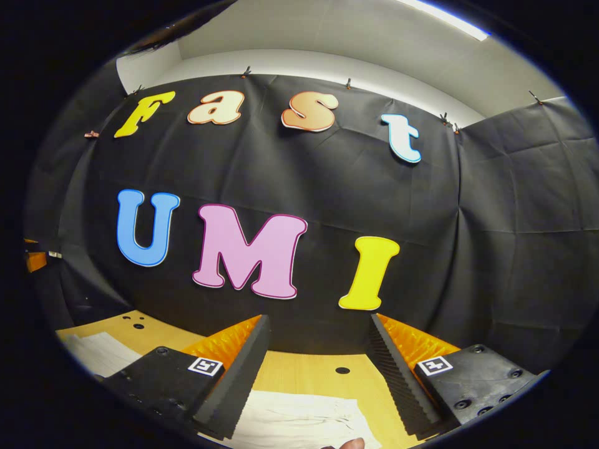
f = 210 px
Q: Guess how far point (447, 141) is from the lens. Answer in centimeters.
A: 80.0
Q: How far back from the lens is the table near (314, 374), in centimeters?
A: 50.2
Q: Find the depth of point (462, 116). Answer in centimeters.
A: 89.6
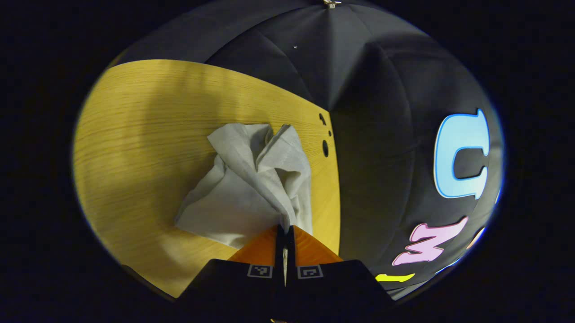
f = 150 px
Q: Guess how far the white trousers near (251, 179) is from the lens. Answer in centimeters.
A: 12.7
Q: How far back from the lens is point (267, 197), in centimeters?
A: 13.4
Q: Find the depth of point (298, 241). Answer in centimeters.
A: 9.9
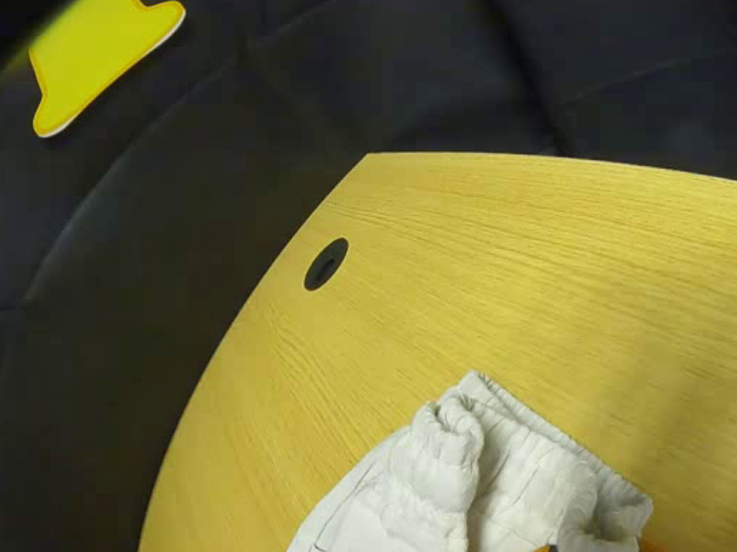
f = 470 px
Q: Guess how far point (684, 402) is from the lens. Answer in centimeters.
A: 12.2
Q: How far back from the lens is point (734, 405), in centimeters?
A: 10.7
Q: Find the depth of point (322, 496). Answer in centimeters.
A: 22.8
